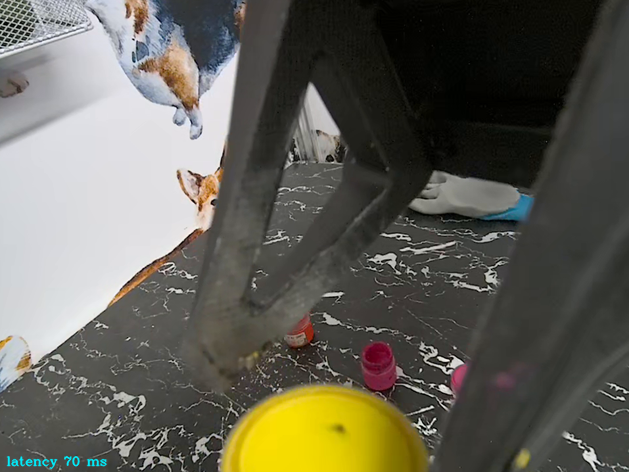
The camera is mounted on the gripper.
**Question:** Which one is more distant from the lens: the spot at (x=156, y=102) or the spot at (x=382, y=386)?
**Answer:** the spot at (x=156, y=102)

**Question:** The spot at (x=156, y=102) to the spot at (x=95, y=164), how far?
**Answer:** 14.4 centimetres

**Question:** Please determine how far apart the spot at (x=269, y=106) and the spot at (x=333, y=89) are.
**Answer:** 2.3 centimetres

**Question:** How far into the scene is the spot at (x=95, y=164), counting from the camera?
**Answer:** 67.6 centimetres

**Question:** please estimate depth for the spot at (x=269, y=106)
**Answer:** 8.1 centimetres

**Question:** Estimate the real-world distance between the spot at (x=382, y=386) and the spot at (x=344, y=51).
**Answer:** 36.5 centimetres

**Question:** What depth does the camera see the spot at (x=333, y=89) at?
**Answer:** 9.8 centimetres

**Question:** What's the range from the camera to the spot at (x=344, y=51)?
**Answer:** 9.3 centimetres

